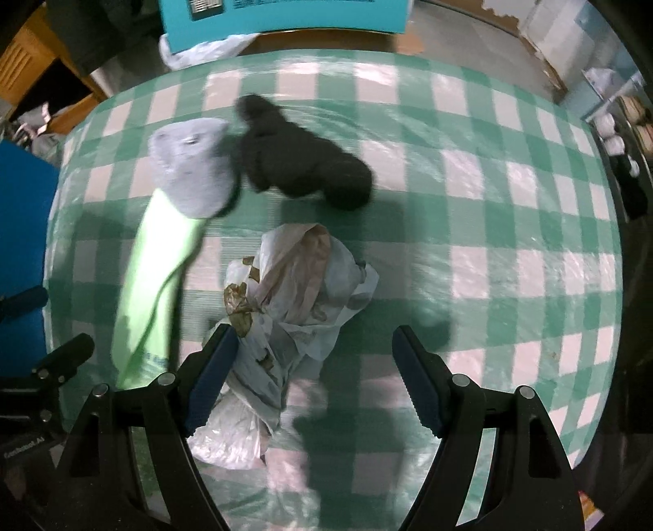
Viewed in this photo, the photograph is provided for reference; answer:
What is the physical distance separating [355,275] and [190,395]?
3.84 inches

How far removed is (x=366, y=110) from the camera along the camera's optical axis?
0.500 ft

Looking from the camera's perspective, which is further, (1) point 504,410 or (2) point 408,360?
(2) point 408,360

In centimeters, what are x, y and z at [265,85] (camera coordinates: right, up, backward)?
(-3.8, 13.6, -15.4)

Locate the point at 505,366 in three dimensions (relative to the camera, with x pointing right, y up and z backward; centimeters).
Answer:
(13.7, -7.4, -13.4)

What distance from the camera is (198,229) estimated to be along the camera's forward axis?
0.494 ft

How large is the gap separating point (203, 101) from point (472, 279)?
24.2cm

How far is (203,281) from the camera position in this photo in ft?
0.500

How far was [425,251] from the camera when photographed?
0.150 meters

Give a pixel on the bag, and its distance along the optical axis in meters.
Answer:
(294, 286), 0.121 meters

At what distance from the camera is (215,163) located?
0.121 meters

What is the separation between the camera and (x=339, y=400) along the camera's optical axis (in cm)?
13.9

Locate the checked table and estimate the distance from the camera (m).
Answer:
(510, 229), 0.144 m

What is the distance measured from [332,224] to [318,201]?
0.018 m

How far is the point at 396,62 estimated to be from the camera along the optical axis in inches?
5.60

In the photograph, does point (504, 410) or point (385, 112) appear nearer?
point (504, 410)

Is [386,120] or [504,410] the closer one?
[504,410]

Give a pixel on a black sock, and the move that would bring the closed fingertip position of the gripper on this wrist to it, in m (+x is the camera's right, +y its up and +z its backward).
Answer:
(302, 168), offset (-0.008, 0.086, 0.005)

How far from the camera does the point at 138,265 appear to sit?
15.1 cm

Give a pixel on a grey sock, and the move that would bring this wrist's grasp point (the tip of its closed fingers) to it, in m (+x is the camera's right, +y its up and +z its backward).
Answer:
(190, 168), offset (-0.068, 0.087, 0.014)

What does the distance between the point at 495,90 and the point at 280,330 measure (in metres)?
0.252
